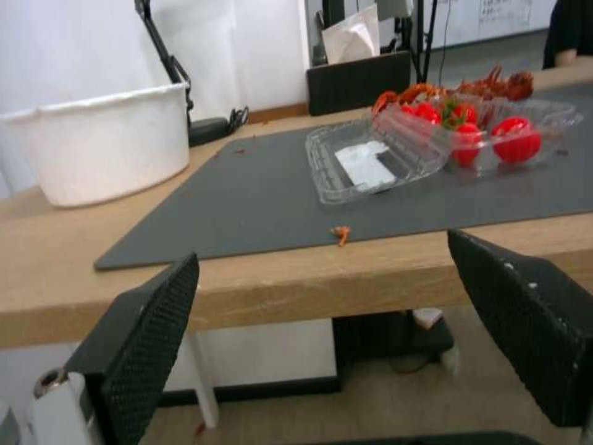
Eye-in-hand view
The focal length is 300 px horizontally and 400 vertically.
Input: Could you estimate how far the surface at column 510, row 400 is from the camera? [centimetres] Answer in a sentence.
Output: The distance from the camera to the surface at column 510, row 400 is 97.0 centimetres.
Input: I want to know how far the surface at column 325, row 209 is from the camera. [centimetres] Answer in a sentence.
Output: The camera sees the surface at column 325, row 209 at a depth of 24.7 centimetres.
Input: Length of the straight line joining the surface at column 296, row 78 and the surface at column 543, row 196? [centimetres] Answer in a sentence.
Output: The distance of the surface at column 296, row 78 from the surface at column 543, row 196 is about 61.7 centimetres.
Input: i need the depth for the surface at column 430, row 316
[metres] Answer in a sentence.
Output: From the lens, the surface at column 430, row 316 is about 1.165 metres away.
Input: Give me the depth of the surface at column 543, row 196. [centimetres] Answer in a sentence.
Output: The z-distance from the camera to the surface at column 543, row 196 is 21.1 centimetres.
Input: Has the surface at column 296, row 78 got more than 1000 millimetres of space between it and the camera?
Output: No
